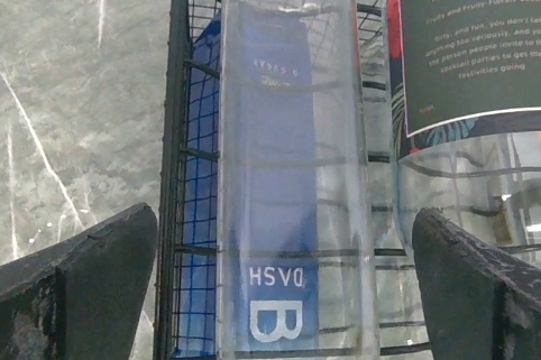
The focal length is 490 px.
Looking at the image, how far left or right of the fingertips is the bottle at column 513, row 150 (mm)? right by 73
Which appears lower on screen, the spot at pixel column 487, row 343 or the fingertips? the spot at pixel column 487, row 343
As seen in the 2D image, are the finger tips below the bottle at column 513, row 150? yes
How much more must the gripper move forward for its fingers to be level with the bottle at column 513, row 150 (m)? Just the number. 0.019
